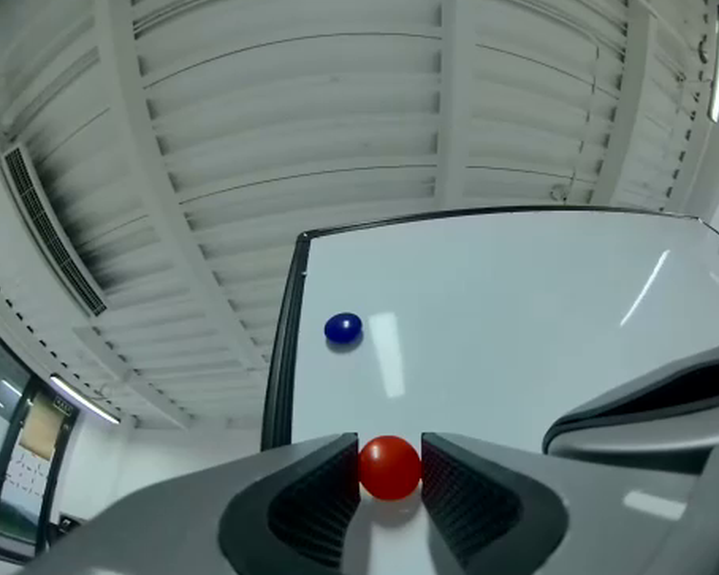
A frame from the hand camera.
(1) What's the depth to the small round red magnet at [388, 468]?
Solution: 0.09 m
(2) Report the depth difference of pixel [216, 298] with respect to pixel [390, 380].
Solution: 1.52 m
(3) Determine whether pixel [418, 342] is positioned at a distance of less than 0.31 m from the camera. Write 1 for yes and 0 for no.
Solution: 1
(4) What's the depth to pixel [271, 238]?
Solution: 1.54 m
(5) Could you estimate how far pixel [523, 181] is from the camera?
Solution: 1.42 m
(6) Tell me how far into the scene pixel [498, 190] sits, measured from the camera.
Solution: 1.46 m
(7) depth from camera for pixel [580, 144]
Solution: 1.24 m
